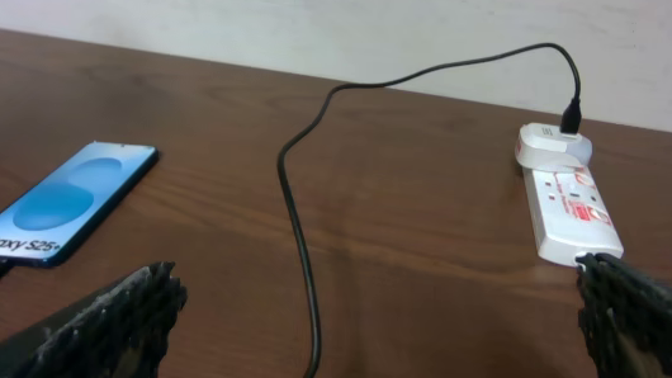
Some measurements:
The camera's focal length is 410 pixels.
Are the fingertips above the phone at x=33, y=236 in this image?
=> No.
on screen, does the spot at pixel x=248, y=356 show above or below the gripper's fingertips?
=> In the picture, the spot at pixel x=248, y=356 is below the gripper's fingertips.
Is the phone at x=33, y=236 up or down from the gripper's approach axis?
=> Move down.
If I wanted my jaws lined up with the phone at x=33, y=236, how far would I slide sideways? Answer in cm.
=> Roughly 25.4 cm left for the phone at x=33, y=236.
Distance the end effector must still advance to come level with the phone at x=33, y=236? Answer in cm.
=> About 17.9 cm, forward only.
